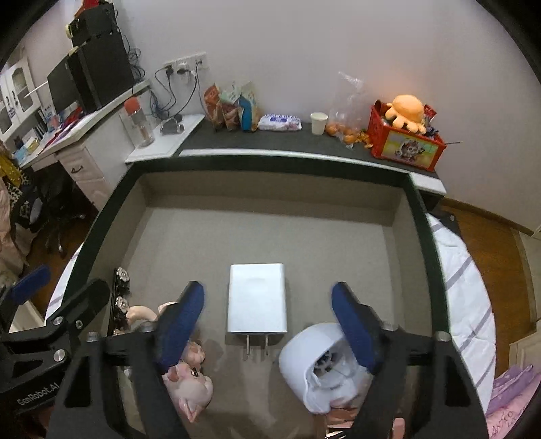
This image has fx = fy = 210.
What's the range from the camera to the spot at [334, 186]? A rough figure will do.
18 cm, roughly.
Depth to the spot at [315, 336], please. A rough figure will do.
10 cm from the camera.
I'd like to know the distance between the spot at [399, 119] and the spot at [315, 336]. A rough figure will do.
Looks like 87 cm.
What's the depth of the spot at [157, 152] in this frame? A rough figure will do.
Somewhere near 79 cm.
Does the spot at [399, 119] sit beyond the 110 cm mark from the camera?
no
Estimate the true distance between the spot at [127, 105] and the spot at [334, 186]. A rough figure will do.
Best guess: 95 cm.
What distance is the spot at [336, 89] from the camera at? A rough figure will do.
I'd estimate 72 cm.
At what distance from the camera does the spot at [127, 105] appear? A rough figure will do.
The camera is 63 cm from the spot at [127, 105].
